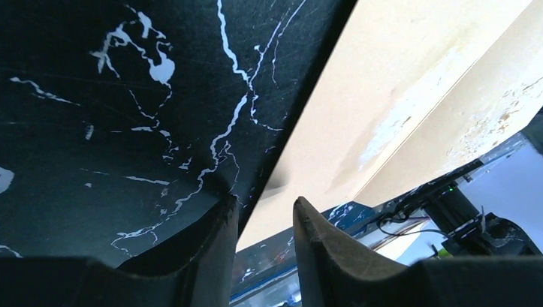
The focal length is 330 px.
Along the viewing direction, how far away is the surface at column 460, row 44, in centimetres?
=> Roughly 13.4 centimetres.
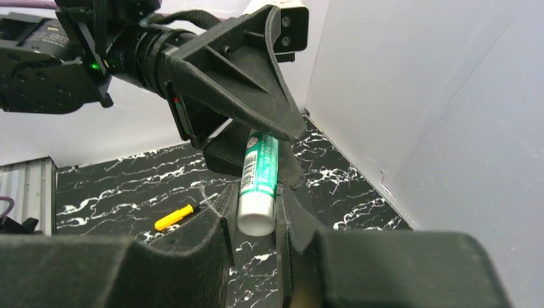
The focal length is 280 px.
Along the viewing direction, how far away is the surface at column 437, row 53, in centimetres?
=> Roughly 54.7 centimetres.
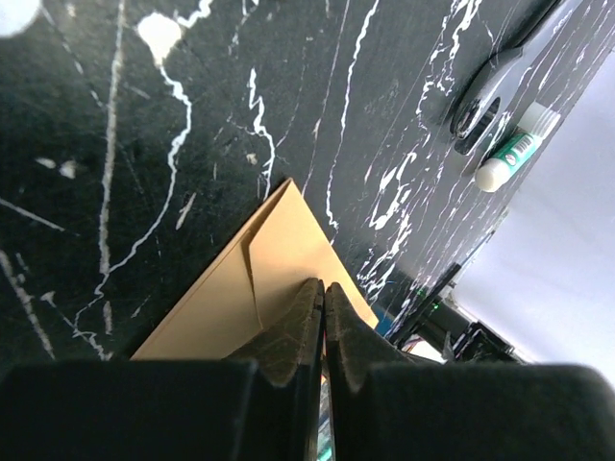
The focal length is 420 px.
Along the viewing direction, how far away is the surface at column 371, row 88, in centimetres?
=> Roughly 10.1 centimetres.
